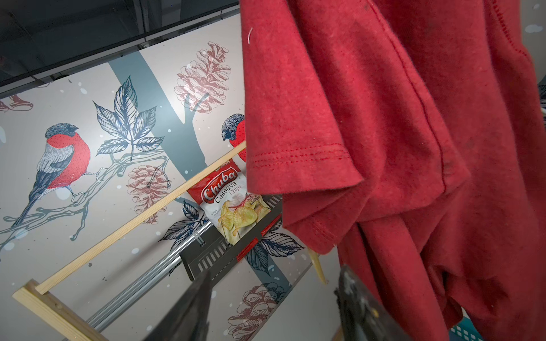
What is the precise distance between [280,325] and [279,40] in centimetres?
81.2

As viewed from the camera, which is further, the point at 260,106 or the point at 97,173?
the point at 97,173

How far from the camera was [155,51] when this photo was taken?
57.6 centimetres

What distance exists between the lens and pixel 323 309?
2.105 feet

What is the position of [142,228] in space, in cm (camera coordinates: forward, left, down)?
(57.0, 38.5, 17.2)

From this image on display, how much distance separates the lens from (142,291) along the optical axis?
53.1 centimetres

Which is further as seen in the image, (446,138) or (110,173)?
(110,173)

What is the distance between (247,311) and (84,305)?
49.1cm

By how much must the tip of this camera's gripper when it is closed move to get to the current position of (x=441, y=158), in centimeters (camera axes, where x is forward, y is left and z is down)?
(1.1, -9.4, -5.5)

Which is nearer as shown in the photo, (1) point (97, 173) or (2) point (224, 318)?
(1) point (97, 173)

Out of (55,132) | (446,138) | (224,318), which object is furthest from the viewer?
(224,318)

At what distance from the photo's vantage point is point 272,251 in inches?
31.19

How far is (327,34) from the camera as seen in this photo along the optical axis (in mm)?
111

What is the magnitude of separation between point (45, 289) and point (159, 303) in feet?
1.410

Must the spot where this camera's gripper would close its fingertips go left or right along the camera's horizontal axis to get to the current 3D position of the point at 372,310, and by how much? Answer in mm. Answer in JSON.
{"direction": "right", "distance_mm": 34}

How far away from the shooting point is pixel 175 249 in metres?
0.568

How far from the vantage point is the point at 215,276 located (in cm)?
51.3

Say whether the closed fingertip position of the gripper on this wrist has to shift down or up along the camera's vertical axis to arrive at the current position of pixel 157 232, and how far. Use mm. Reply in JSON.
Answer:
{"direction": "down", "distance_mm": 138}

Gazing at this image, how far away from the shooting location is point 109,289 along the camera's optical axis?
0.527 metres

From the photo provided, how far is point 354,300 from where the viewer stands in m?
0.072

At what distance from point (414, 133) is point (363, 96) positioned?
0.034m

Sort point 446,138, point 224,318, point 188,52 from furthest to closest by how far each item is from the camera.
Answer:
point 224,318 > point 188,52 > point 446,138

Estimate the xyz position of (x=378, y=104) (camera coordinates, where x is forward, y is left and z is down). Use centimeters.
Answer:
(11.4, -6.3, -3.4)

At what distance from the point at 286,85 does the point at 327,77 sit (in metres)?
0.028

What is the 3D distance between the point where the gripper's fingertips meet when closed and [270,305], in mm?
817

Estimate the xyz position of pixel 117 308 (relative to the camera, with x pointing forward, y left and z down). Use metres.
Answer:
(0.506, 0.407, 0.351)

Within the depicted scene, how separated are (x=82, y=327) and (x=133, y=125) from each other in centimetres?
45.3
